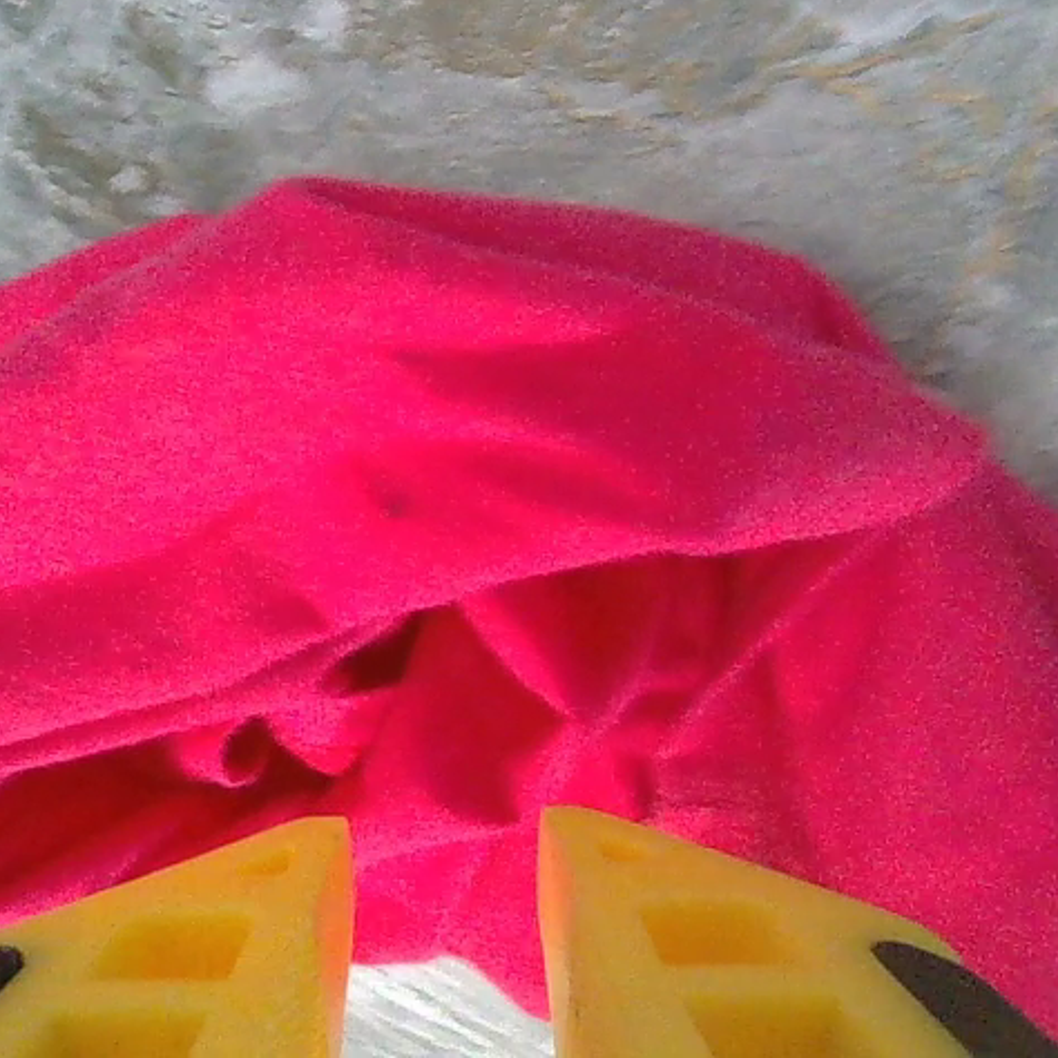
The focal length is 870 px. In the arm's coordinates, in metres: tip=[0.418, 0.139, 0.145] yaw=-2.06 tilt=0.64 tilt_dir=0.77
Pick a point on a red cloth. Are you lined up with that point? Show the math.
Red cloth: at (416, 512)
Going straight down, the gripper lands at: (746, 580)
Error right in the picture ~ -0.043 m
Error up in the picture ~ 0.021 m
Picture right, in the arm's axes = (cos(yaw), sin(yaw)) = (cos(-2.06), sin(-2.06)) = (-0.470, -0.883)
Picture up, in the arm's axes = (-sin(yaw), cos(yaw)) = (0.883, -0.470)
Move = error right * picture right + error up * picture up = -0.043 * (-0.470, -0.883) + 0.021 * (0.883, -0.470) = (0.039, 0.028) m
Goal = tip + move = (0.418, 0.139) + (0.039, 0.028) = (0.457, 0.167) m
Length of the move = sqrt(0.039**2 + 0.028**2) = 0.048 m
Lined up (within 0.02 m)? 0.048 >= 0.02, so no
